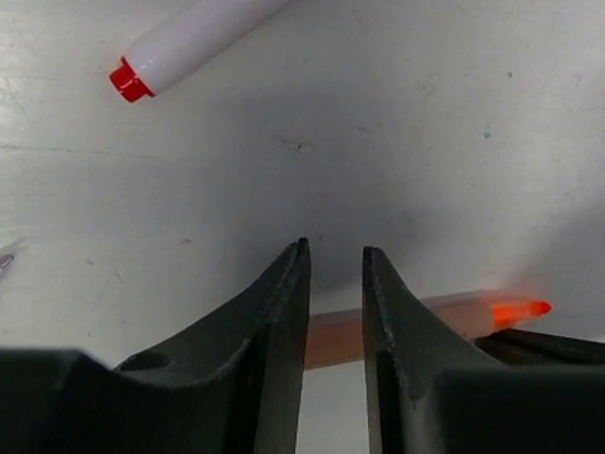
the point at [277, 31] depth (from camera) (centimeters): 12.2
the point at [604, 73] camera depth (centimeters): 15.2
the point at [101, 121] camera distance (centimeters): 12.3
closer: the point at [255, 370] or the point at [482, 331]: point at [255, 370]
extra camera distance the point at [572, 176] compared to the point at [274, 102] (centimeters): 3.8
